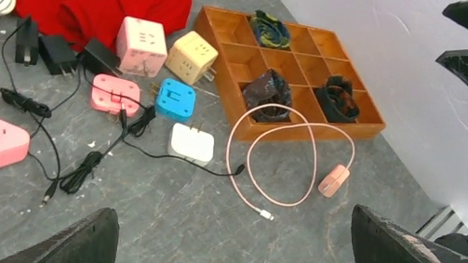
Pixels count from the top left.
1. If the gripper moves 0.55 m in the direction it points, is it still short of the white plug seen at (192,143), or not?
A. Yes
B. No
B
